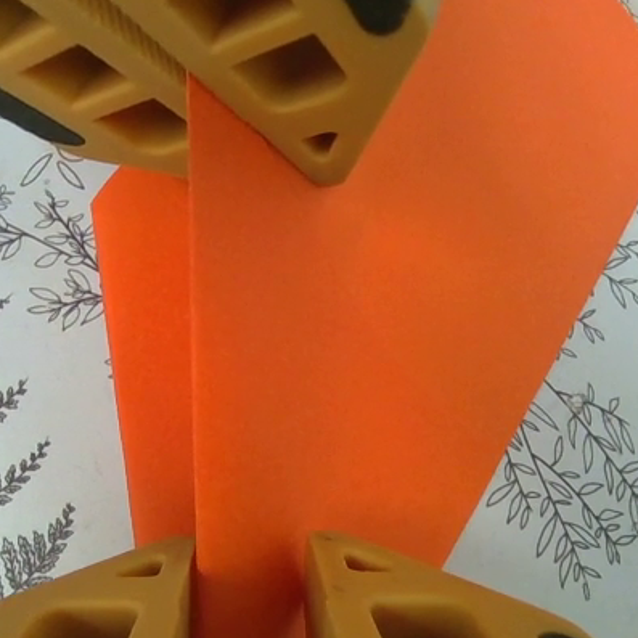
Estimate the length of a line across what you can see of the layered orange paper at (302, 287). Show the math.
Physical size ≈ 9.6 cm
Endpoints: (110, 185), (525, 406)
Apparent size = √((525 - 110)² + (406 - 185)²) = 470 px
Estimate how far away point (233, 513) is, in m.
0.087
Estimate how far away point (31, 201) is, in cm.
13.5
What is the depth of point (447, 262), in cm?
11.8
